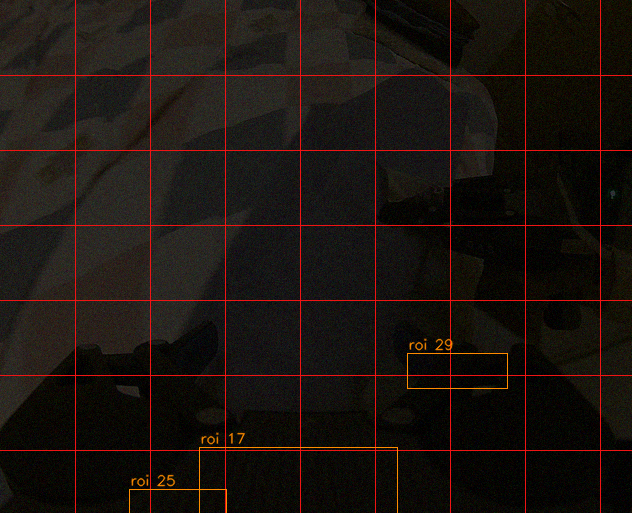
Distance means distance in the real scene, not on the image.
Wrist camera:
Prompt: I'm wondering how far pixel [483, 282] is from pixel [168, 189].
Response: ~122.1 cm.

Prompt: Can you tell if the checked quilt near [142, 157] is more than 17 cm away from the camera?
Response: Yes.

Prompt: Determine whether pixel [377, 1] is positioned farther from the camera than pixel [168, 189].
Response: Yes.

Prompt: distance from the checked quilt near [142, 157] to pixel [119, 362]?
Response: ~31.2 cm.

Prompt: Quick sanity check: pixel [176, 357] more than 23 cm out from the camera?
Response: No.

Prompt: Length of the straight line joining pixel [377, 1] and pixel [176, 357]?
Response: ~75.1 cm.

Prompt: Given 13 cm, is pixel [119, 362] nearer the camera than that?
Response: Yes.

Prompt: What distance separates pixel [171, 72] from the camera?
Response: ~37.7 cm.

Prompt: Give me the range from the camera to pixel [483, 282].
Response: ~116.8 cm.

